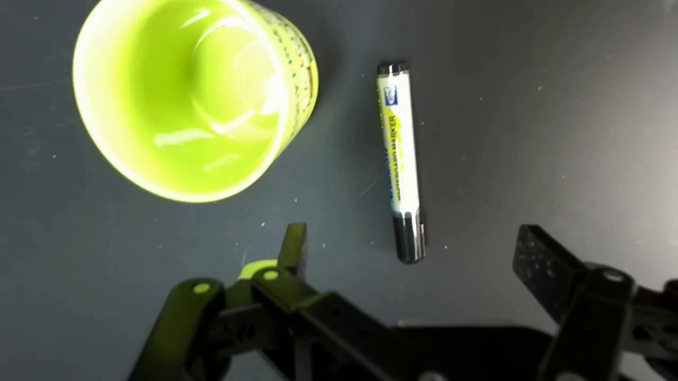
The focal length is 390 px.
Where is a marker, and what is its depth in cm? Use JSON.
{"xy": [392, 72], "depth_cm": 21.9}
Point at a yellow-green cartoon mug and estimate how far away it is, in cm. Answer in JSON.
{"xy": [196, 69], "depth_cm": 23.3}
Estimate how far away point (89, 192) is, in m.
0.28
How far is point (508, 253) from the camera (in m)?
0.27
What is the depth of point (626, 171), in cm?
24.4
